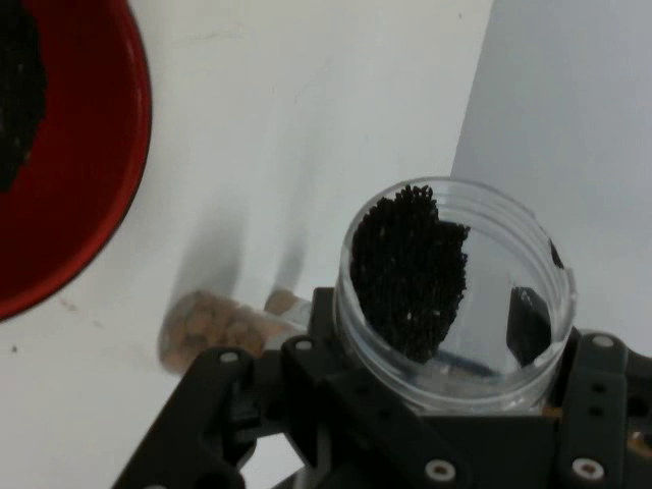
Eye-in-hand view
Does the camera see the spot at pixel (128,222) from a shorter distance than the spot at pixel (637,331)? True or false?
True.
Need depth of the spot at pixel (213,282) from the camera. Use cm. Tell me briefly.
About 45.2 cm from the camera.
What depth does the camera see the spot at pixel (633,99) at? Use cm. Tell me briefly.
93.3 cm from the camera.
Out of the spot at pixel (411,44) and the spot at pixel (69,210), which one is the farther away? Answer in a sentence.
I'd go with the spot at pixel (411,44).
Is the gap between the camera and the spot at pixel (167,140) smaller than 70 cm? True or false?
True.
